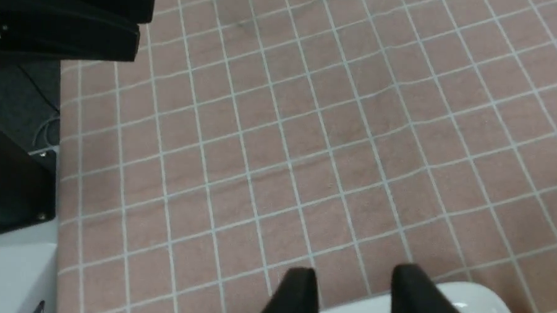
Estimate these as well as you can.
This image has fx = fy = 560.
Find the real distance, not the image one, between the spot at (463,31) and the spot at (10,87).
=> Measured in 3D, the distance from the spot at (463,31) to the spot at (10,87) is 138.5 cm.
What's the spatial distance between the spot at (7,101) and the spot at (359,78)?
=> The spot at (7,101) and the spot at (359,78) are 129.7 cm apart.
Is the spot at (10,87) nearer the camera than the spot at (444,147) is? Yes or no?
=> No
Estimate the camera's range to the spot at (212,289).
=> The spot at (212,289) appears at a camera distance of 48.6 cm.
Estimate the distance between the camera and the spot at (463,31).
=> The spot at (463,31) sits 57.6 cm from the camera.
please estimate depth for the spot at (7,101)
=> The camera is separated from the spot at (7,101) by 158.6 cm.
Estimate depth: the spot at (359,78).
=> The distance from the camera to the spot at (359,78) is 57.3 cm.
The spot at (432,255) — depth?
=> The distance between the camera and the spot at (432,255) comes out to 45.8 cm.
